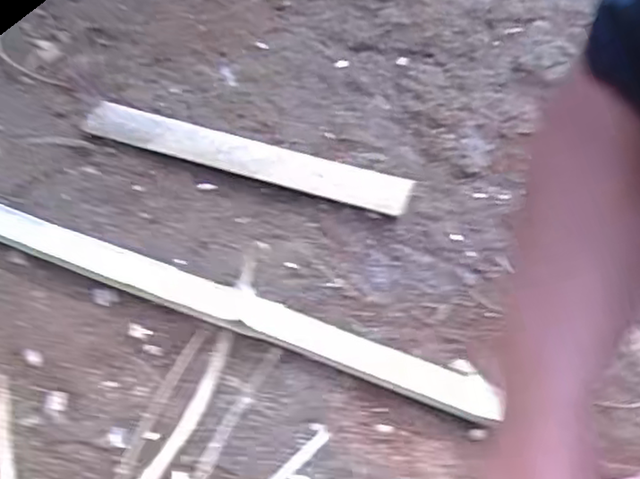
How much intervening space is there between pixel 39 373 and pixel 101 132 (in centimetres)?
26.6

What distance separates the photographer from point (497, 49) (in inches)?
32.02

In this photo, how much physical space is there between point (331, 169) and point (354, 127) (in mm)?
80

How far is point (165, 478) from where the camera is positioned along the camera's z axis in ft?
1.69

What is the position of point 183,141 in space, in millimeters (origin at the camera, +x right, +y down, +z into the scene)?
(-136, -98, 707)

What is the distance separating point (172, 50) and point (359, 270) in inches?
14.68

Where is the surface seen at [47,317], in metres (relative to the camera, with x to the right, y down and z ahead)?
(-0.229, 0.066, 0.597)

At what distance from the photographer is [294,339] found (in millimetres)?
576

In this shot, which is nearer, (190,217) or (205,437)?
(205,437)

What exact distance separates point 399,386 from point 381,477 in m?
0.07

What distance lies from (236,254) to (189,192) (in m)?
0.09

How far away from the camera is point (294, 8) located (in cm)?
88.6

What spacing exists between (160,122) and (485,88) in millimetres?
351

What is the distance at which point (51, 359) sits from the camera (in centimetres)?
57.3

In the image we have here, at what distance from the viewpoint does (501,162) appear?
0.72 m

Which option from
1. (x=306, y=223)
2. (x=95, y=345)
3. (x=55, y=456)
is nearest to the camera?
(x=55, y=456)

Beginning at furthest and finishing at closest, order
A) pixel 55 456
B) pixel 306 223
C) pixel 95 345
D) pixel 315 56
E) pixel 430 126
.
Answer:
pixel 315 56 > pixel 430 126 > pixel 306 223 > pixel 95 345 > pixel 55 456

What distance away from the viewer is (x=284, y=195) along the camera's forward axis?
0.68m

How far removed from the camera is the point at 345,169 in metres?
0.69

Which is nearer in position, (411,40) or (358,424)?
(358,424)

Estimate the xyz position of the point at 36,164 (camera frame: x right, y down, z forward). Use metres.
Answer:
(-0.281, -0.074, 0.704)

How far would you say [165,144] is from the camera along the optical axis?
70.5 cm

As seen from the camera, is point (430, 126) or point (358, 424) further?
point (430, 126)
